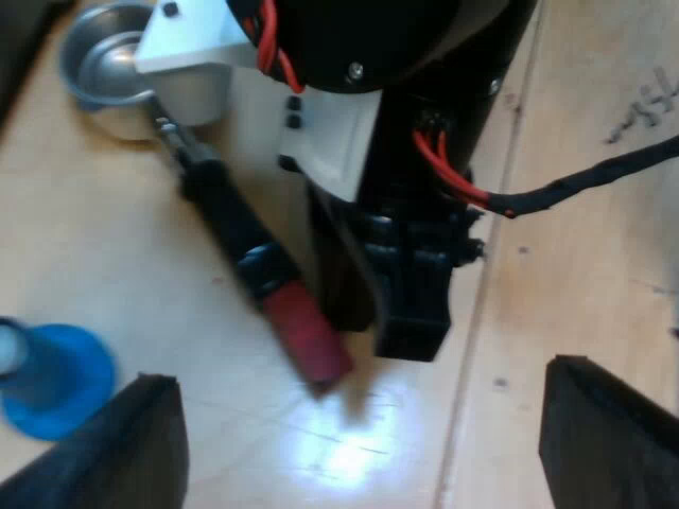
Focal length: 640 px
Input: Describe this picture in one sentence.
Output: Black and white robot parts with red wires are above a wooden surface, where a metal cup with a long handle and a round blue object can be seen.
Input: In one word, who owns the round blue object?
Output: Unknown
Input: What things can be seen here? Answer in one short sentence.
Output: A metal cup with a black and red handle, a round blue object, black and white robot parts with wires, and a wooden surface.
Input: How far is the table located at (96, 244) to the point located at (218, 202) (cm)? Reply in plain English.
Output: Just about 6.3 cm.
